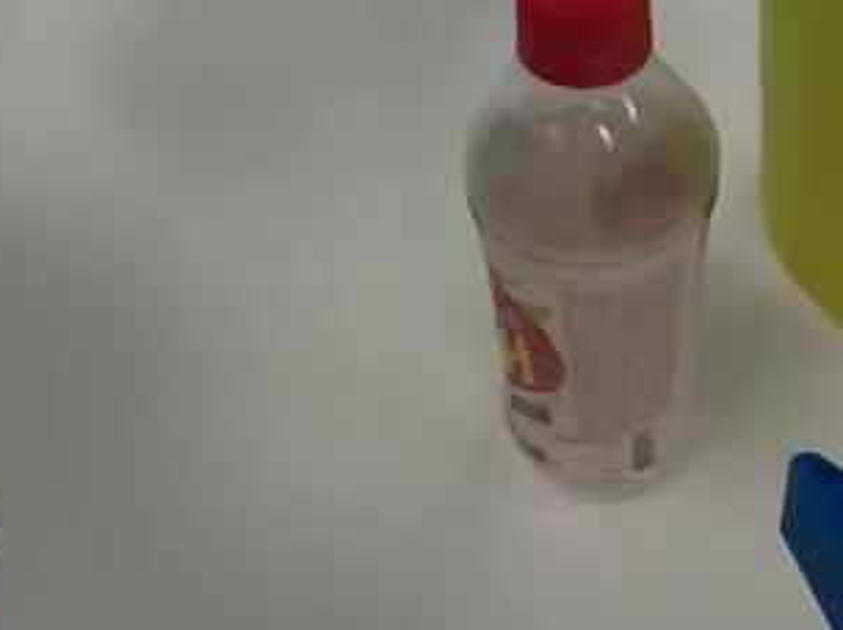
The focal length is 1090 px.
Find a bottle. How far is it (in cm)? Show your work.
Position in the image: (592, 194)
Edges: (474, 211), (708, 211)
Apparent size = 708 - 474 = 234 px
True size ≈ 6.0 cm
Distance = focal length · true size / apparent size = 1090 · 6.0 / 234 = 27.9 cm
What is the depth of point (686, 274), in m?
0.295
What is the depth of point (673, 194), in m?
0.270
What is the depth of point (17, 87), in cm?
58.0
